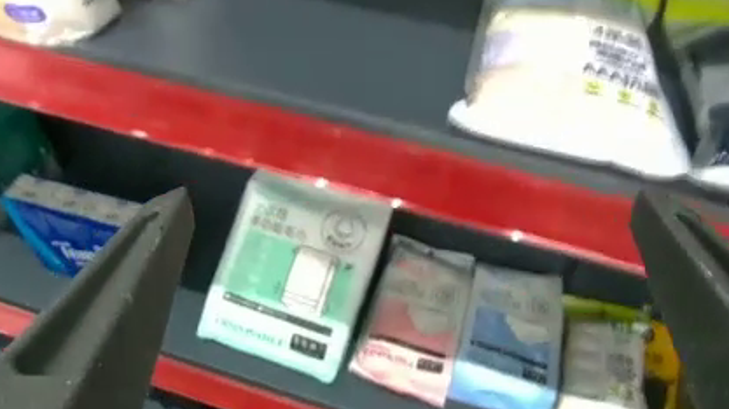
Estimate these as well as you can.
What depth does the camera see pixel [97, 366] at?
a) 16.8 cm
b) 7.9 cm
b
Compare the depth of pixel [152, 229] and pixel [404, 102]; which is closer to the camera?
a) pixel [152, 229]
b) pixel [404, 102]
a
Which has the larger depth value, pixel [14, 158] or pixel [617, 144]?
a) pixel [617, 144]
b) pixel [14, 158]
b
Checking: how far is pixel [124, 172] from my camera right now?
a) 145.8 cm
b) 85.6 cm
b
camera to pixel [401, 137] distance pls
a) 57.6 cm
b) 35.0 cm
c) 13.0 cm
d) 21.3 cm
b
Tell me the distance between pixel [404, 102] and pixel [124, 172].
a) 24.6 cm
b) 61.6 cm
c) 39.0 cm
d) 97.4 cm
b
